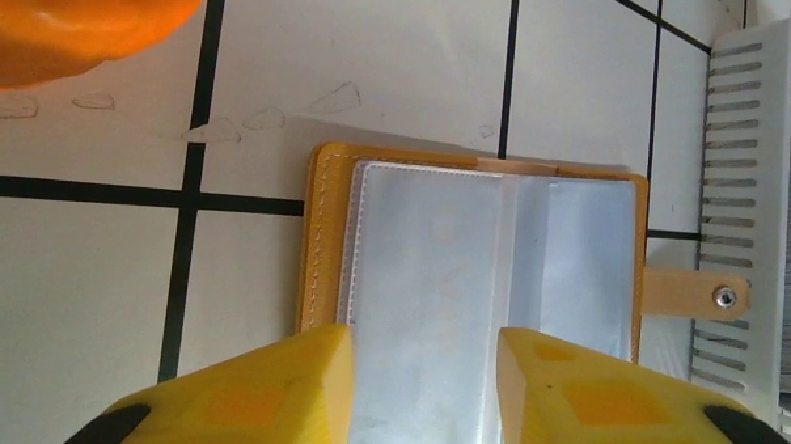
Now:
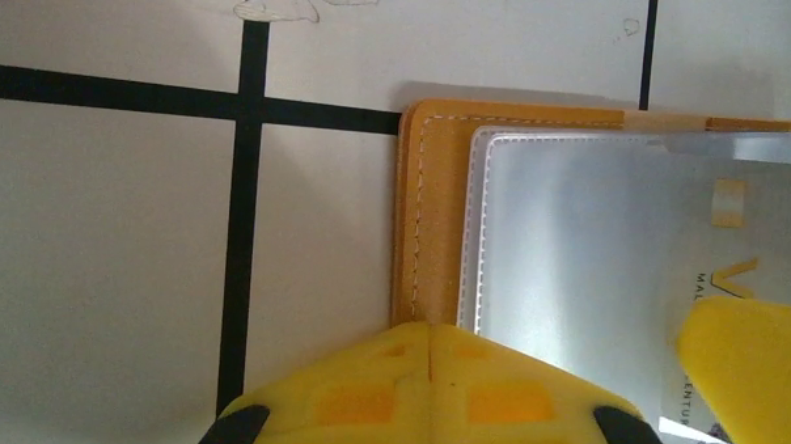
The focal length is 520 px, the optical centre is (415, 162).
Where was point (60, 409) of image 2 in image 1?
[46, 403]
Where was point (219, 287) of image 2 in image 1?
[161, 321]
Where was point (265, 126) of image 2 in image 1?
[200, 211]
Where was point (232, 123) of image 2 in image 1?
[176, 210]
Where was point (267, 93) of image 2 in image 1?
[202, 189]
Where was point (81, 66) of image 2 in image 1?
[79, 176]
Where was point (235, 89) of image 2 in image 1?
[179, 187]
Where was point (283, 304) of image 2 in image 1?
[207, 335]
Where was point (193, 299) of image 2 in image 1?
[142, 329]
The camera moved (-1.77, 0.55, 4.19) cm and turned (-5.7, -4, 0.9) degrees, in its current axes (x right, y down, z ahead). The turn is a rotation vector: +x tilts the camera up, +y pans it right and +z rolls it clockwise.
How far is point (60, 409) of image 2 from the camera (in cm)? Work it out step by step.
Match in image 1: (46, 403)
Lens distortion: small
Corrected for the turn = (46, 403) rotated by (5.7, 4, -0.9) degrees = (114, 339)
Disparity in y = 339 - 409 = -70 px
Pixels from centre = 339 - 162 = 177 px
Depth = (focal length * move down - pixels from centre * move ahead) / disparity = (520 * 0.55 - 177 * 4.19) / (-70) = (286 - 741.63) / (-70) = -455.63 / (-70) = 6.5 cm
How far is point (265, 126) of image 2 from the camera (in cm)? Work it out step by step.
Match in image 1: (200, 211)
Lens distortion: small
Corrected for the turn = (200, 211) rotated by (5.7, 4, -0.9) degrees = (243, 162)
Disparity in y = 162 - 126 = 36 px
Pixels from centre = 162 - 162 = 0 px
Depth = (focal length * move down - pixels from centre * move ahead) / disparity = (520 * 0.55 - 0 * 4.19) / 36 = (286 - 0) / 36 = 286 / 36 = 7.9 cm
